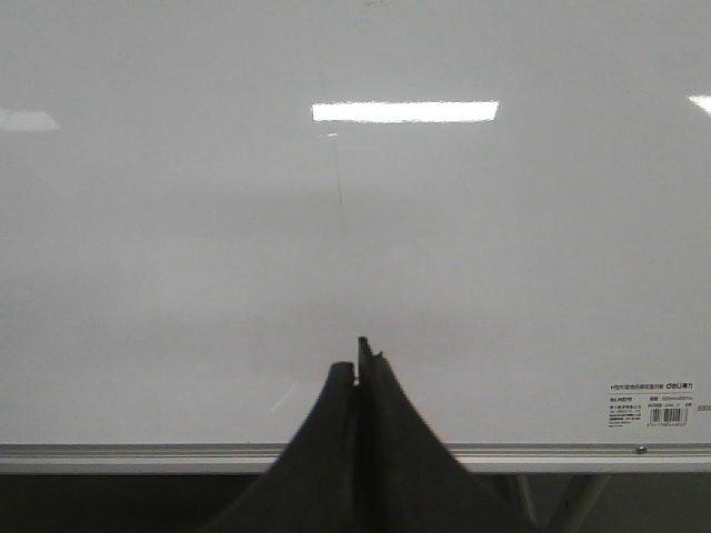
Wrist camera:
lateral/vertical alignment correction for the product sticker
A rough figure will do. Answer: You'd go 166 millimeters to the right and 122 millimeters down.
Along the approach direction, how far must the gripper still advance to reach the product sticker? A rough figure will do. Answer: 168 millimeters.
